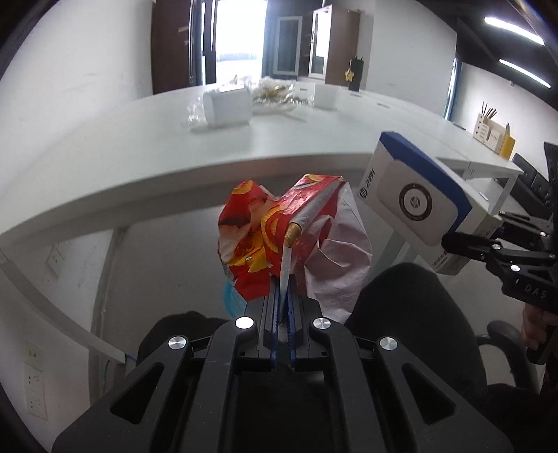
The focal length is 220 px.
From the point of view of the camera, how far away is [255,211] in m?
0.132

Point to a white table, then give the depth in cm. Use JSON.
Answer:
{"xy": [174, 150], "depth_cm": 20.2}

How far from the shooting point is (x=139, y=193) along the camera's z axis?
158 mm

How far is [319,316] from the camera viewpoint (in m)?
0.086

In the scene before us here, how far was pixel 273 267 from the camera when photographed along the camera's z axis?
0.115 meters

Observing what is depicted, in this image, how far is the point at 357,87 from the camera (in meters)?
0.991

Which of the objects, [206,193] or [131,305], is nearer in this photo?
[206,193]

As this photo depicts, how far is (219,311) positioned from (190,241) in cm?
45.7

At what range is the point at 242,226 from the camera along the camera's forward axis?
5.16 inches

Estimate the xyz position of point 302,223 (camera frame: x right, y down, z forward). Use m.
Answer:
(0.011, -0.004, 0.111)

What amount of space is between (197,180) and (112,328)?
3.196 ft

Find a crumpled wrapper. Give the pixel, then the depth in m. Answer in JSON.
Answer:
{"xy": [276, 240], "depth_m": 0.114}

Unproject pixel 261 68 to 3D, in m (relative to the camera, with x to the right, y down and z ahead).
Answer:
(-0.329, -2.635, 2.736)

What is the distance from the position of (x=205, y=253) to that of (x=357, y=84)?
1.275 m

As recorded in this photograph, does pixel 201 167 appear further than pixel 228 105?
No

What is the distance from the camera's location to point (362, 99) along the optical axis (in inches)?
26.48

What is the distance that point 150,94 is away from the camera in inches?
65.97

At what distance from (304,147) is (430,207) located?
5.43 inches
